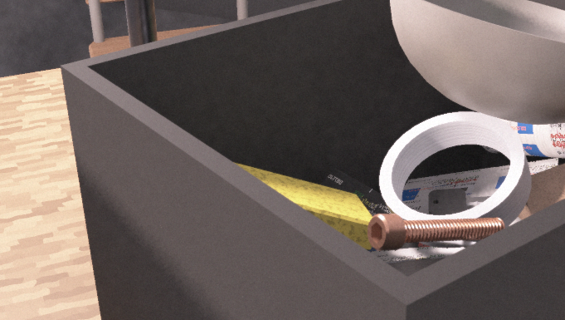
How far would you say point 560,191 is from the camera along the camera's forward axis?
0.519 meters

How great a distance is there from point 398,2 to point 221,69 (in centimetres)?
12.6

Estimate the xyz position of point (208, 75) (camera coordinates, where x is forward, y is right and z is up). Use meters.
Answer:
(0.558, -0.050, 0.057)

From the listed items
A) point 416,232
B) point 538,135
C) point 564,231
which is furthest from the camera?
point 538,135

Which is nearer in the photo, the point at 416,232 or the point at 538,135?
the point at 416,232

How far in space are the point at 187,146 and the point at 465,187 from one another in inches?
12.16

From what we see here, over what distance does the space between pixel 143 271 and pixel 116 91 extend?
109 millimetres

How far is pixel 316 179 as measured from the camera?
65.8 cm

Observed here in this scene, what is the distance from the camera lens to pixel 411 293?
0.294 m

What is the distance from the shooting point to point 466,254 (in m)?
0.314

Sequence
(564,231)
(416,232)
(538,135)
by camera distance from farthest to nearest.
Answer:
1. (538,135)
2. (416,232)
3. (564,231)

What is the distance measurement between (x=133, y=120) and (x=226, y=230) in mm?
90

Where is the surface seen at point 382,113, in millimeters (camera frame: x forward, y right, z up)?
(676, 81, 38)

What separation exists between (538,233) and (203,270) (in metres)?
0.170

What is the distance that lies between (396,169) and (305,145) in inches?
4.10

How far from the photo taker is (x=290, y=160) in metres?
0.633

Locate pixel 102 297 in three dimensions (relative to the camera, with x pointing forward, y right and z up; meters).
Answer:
(0.574, -0.126, -0.096)

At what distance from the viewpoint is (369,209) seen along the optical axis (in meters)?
0.586

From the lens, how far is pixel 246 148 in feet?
1.975

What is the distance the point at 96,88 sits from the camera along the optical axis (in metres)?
0.469

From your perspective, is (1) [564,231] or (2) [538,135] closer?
(1) [564,231]

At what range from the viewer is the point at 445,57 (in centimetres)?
50.5
